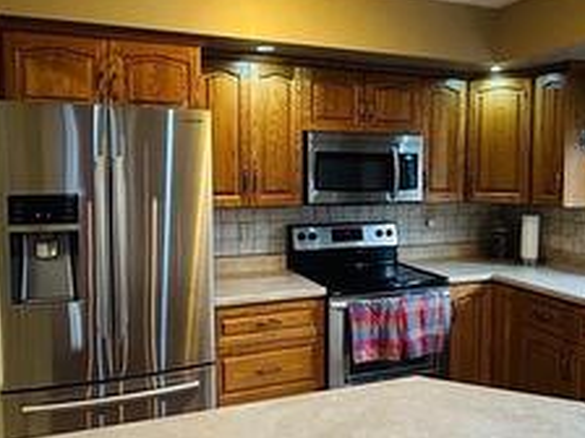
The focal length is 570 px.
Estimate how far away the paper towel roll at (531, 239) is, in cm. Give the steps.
Endpoints: (530, 213), (529, 264)
Physical size ≈ 33.7 cm
Size in the image = √((530 − 529)² + (264 − 213)²) = 51 px
Depth = focal length × physical size ÷ size in the image = 570 × 33.7 ÷ 51 = 376.6 cm
